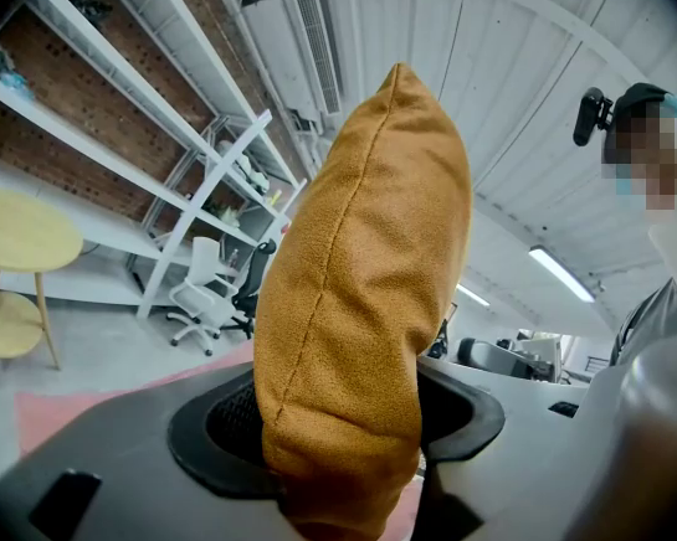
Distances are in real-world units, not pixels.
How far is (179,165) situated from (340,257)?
6.951 feet

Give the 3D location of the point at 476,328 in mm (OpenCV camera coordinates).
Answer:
(4287, 1807, 4969)

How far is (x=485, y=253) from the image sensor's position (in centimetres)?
275.6

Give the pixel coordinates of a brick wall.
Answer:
(47,76)

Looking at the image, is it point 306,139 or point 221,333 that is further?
point 306,139

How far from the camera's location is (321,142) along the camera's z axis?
2300 mm

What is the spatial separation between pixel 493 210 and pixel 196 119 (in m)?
3.199

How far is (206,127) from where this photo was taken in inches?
50.54

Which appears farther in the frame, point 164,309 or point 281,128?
point 281,128

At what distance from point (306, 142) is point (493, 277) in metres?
4.166

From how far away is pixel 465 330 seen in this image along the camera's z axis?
4996mm

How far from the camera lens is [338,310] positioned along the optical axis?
0.248ft

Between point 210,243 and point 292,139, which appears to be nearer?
point 210,243

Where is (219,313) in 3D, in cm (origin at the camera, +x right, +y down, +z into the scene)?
(-96.5, 35.1, 135.0)

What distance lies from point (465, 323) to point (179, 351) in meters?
6.562

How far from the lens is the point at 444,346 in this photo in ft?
8.092

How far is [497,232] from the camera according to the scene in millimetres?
2140

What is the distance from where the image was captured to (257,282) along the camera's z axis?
2031mm
